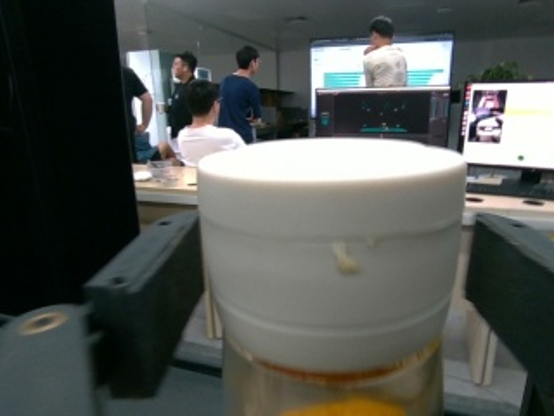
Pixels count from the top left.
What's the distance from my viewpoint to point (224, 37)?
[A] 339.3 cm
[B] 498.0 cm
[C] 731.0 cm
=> B
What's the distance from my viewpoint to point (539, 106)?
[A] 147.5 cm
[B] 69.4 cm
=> A
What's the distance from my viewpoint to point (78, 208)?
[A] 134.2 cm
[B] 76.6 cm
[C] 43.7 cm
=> A
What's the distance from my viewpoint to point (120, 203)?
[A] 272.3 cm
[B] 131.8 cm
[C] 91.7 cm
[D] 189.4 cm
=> B
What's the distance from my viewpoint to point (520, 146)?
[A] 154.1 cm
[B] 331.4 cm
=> A
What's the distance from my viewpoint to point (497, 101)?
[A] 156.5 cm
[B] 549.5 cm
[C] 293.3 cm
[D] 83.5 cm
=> A
